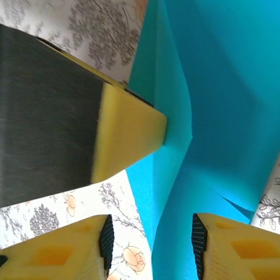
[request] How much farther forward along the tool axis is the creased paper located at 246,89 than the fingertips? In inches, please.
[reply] 1.6 inches.
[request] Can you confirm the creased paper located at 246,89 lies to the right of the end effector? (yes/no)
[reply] Yes.
